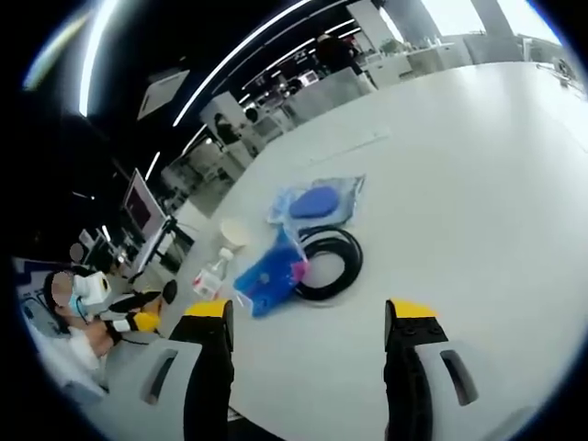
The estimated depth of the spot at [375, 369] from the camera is 131 mm.
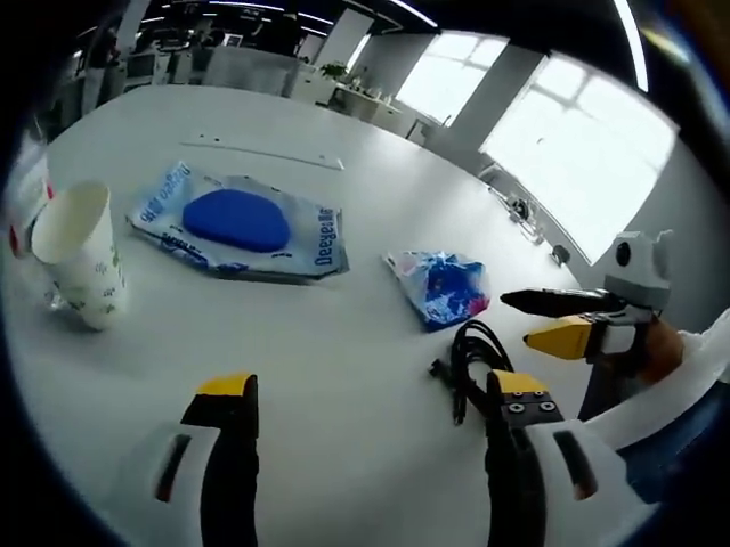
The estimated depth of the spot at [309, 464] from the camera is 109 mm.
